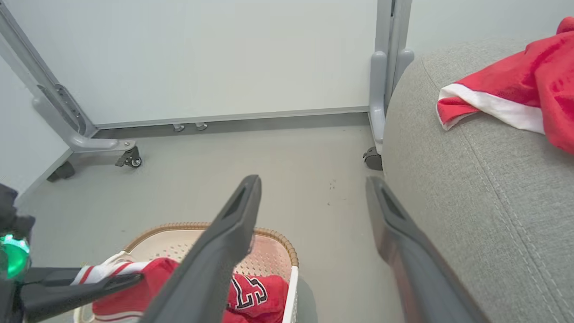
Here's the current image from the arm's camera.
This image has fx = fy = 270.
direct distance point (196, 208)–the basket at (277, 236)	35.5 centimetres.
distance from point (551, 248) to the seat at (497, 210)	4.3 centimetres.
measured distance point (203, 294) to point (496, 34)	81.5 centimetres.
